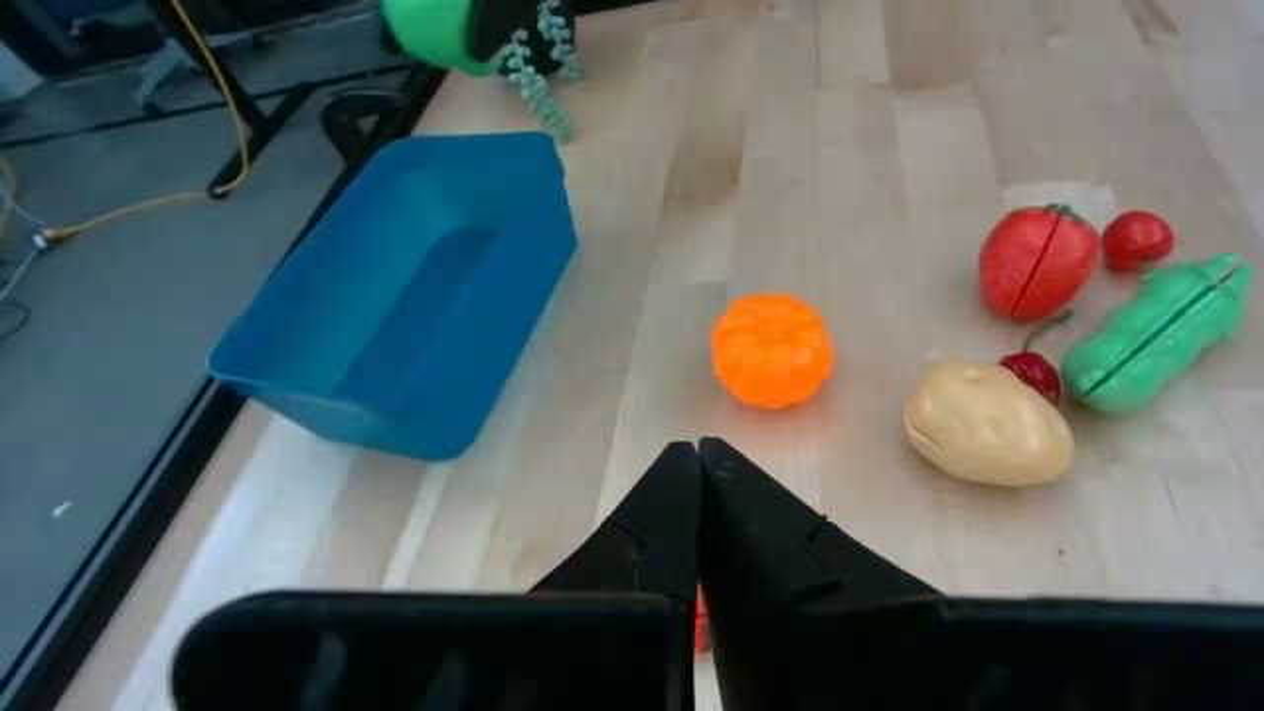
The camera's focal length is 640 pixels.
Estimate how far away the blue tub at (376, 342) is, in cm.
36.7
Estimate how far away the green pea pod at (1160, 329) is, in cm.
23.1
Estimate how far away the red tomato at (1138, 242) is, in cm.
28.1
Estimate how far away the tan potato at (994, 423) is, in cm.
22.7
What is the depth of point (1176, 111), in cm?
33.5
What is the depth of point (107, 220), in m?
2.638
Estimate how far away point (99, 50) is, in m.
3.505
